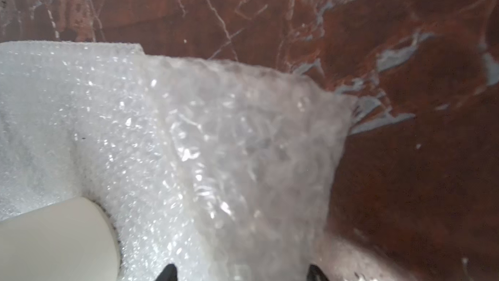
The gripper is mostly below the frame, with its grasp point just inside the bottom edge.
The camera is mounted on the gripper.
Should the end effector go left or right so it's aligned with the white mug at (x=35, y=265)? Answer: left
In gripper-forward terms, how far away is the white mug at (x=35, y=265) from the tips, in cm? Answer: 4.2
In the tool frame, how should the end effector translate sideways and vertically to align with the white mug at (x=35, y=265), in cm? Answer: left 13.2 and down 5.2
